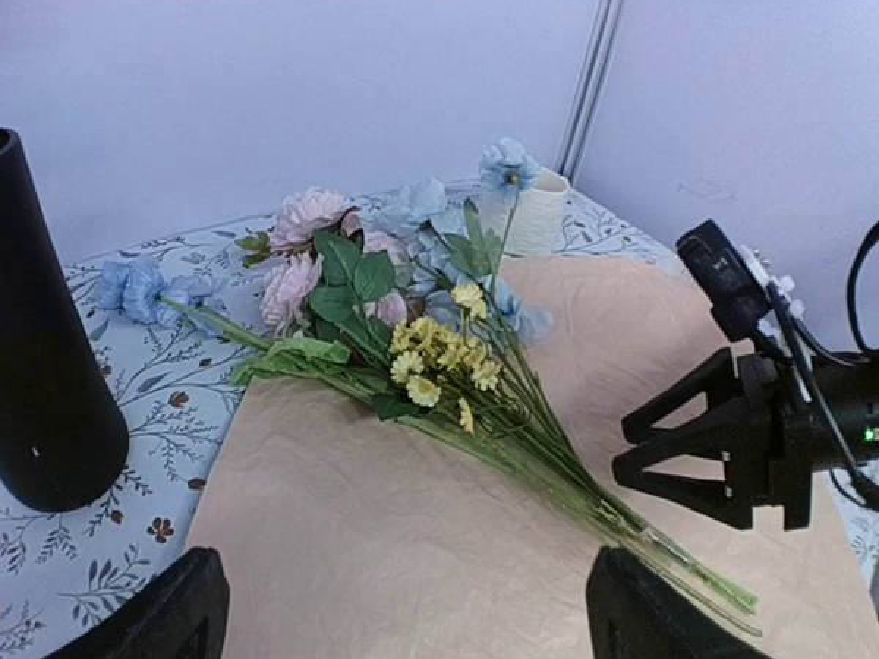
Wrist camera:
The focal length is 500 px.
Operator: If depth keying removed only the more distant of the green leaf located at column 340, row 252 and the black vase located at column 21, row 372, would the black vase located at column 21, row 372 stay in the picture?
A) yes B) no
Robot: A) yes
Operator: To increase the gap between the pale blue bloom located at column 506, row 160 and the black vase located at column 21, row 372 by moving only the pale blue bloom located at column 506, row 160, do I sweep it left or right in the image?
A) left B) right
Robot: B) right
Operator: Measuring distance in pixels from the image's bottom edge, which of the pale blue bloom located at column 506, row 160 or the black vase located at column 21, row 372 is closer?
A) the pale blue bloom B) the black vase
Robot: B) the black vase
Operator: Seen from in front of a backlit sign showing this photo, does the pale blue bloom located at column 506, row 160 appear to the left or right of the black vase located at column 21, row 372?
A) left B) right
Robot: B) right
